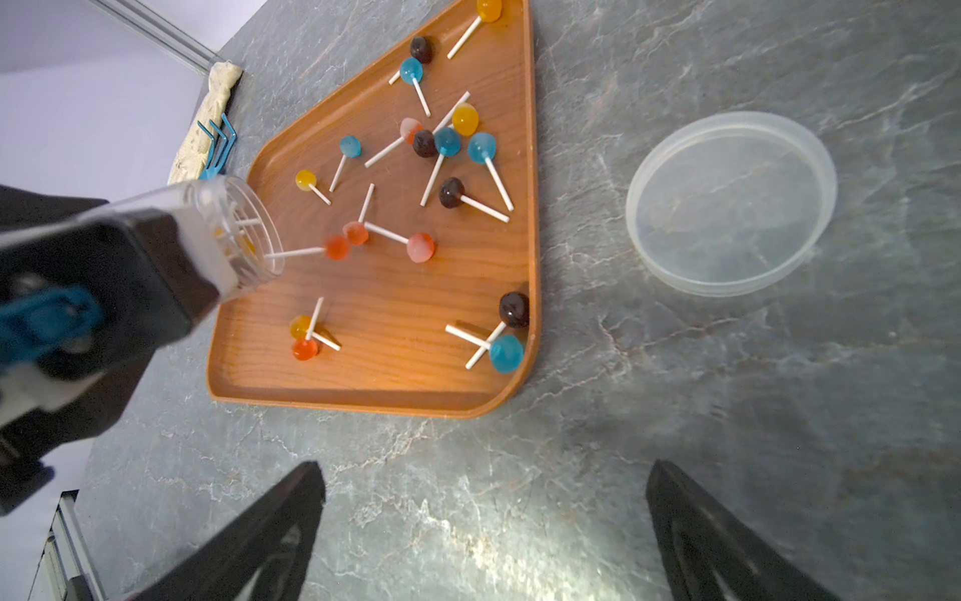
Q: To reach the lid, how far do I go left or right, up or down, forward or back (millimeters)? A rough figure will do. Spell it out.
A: eighty-four millimetres to the right, sixty-five millimetres up and fifty-five millimetres forward
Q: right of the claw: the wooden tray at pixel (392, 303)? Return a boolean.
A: false
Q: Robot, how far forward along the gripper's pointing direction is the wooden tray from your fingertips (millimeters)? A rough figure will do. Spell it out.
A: one hundred six millimetres
